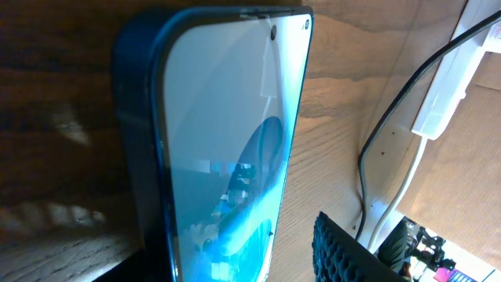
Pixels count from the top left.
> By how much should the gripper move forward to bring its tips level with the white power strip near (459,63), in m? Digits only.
0.18
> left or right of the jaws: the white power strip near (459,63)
right
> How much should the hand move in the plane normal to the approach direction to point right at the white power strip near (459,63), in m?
right: 0.20 / up: 0.03
